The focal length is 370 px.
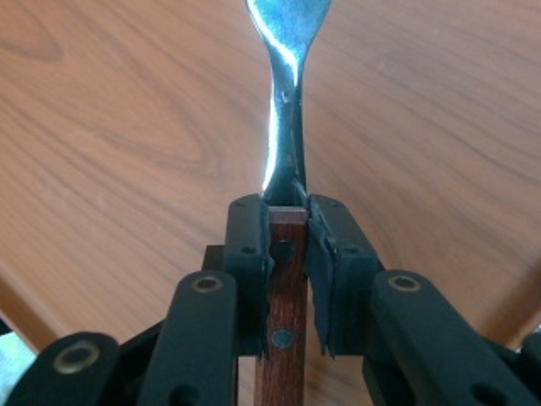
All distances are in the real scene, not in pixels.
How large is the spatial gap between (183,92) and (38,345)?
0.453 feet

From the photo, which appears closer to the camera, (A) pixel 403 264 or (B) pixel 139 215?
(A) pixel 403 264

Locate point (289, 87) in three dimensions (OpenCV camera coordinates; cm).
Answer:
(0.5, -3.0, 9.5)

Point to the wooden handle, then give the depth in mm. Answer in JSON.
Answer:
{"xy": [283, 286], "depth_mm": 94}

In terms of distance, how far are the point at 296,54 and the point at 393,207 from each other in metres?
0.074

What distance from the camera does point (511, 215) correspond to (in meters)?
0.132

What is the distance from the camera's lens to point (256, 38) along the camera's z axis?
0.156 m

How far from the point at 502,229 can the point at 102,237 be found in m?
0.167

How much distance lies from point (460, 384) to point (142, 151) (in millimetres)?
153

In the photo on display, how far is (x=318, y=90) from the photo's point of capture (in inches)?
5.88

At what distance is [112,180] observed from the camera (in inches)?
6.74

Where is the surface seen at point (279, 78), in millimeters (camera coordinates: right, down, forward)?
(2, -32, 95)

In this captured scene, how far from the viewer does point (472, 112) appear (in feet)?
0.447

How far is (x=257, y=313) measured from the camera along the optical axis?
3.05 inches

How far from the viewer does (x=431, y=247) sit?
0.138 metres

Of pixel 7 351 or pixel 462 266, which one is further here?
pixel 7 351

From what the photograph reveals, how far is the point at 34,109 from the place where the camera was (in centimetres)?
18.3
